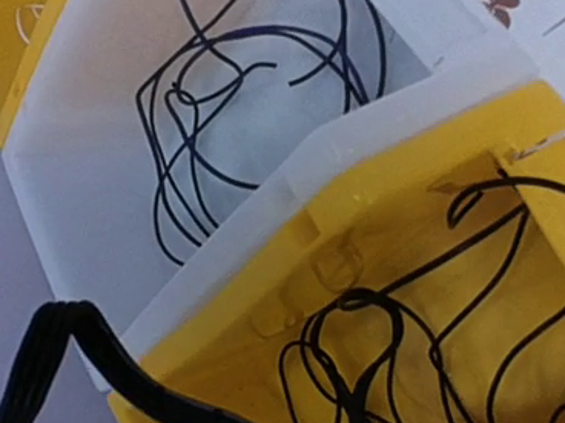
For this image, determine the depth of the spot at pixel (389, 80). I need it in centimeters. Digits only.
17.7
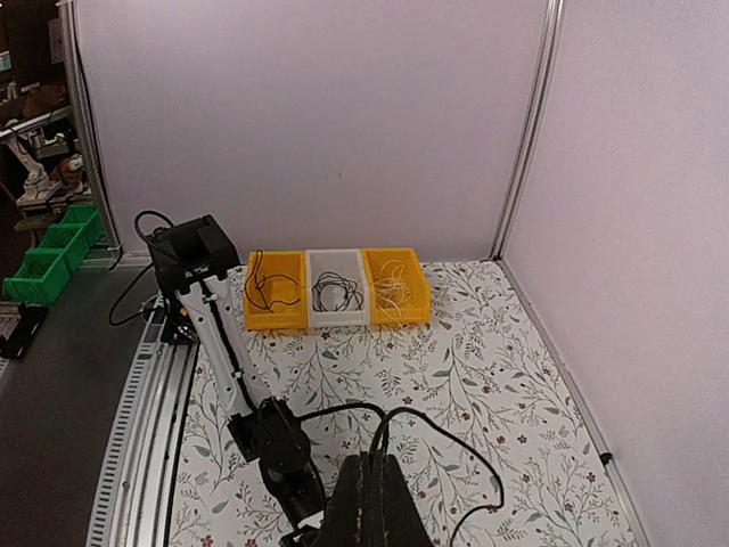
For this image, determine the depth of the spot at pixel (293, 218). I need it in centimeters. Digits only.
92.1
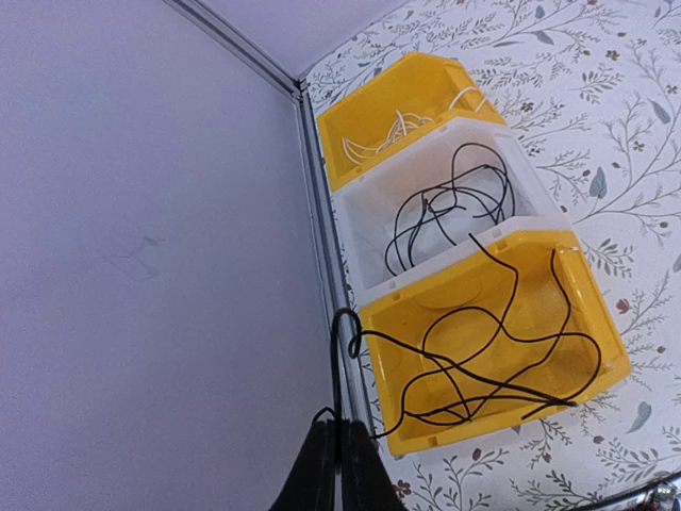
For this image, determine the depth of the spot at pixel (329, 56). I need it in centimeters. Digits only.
58.4
